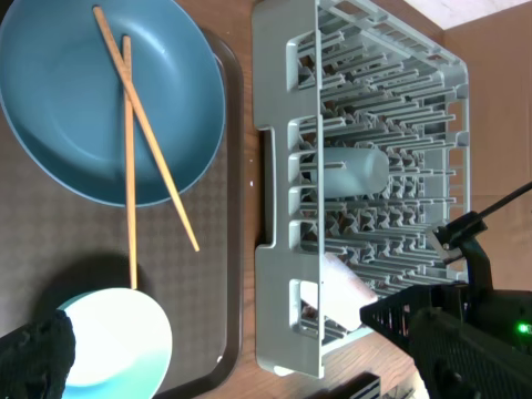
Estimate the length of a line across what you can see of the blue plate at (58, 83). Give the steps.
True size ≈ 19.7 cm
Edge pixels: (1, 103), (224, 103)
Size in pixels = 224 - 1 = 223 px
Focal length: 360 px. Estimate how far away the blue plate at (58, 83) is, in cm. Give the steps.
Distance = focal length * true size / size in pixels = 360 * 19.7 / 223 = 31.8 cm
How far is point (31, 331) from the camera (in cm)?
7.8
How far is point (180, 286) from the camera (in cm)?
39.7
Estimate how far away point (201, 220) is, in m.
0.415
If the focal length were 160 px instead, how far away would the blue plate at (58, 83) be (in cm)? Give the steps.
Distance = focal length * true size / size in pixels = 160 * 19.7 / 223 = 14.1 cm
